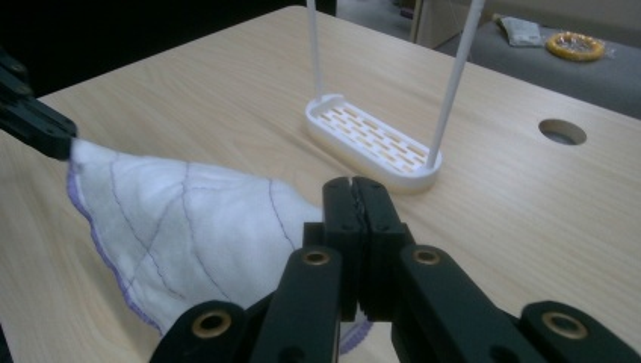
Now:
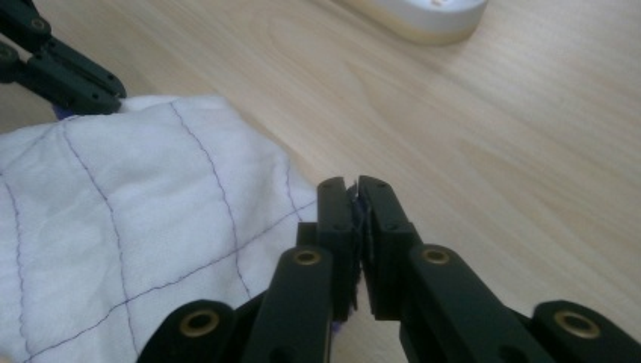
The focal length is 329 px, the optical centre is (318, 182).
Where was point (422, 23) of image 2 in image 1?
[395, 182]
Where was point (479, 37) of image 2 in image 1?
[436, 189]
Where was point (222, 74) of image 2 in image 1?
hidden
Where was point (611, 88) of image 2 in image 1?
[525, 229]
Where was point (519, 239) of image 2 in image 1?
hidden
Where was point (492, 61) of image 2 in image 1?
[444, 207]
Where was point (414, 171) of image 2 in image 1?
hidden
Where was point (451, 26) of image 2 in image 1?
[414, 184]
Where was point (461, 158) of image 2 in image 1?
hidden
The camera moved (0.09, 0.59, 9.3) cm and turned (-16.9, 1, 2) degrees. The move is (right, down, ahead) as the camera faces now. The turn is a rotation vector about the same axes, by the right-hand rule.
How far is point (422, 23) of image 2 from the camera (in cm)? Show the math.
Same point in image 1: (395, 182)
Lens distortion: small
With the camera's turn undone = (395, 182) rotated by (16.9, -1, -2) degrees = (391, 79)
Disparity in y = 79 − 23 = 56 px
Pixels from centre = 79 − 182 = -103 px
Depth = (focal length × move down − pixels from centre × move ahead) / disparity = (329 × 0.59 − (-103) × 9.3) / 56 = (194.11 − (-957.9)) / 56 = 1152.01 / 56 = 20.6 cm
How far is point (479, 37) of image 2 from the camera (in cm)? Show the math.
Same point in image 1: (436, 189)
Lens distortion: small
With the camera's turn undone = (436, 189) rotated by (16.9, -1, -2) degrees = (433, 86)
Disparity in y = 86 − 37 = 49 px
Pixels from centre = 86 − 182 = -96 px
Depth = (focal length × move down − pixels from centre × move ahead) / disparity = (329 × 0.59 − (-96) × 9.3) / 49 = (194.11 − (-892.8)) / 49 = 1086.91 / 49 = 22.2 cm
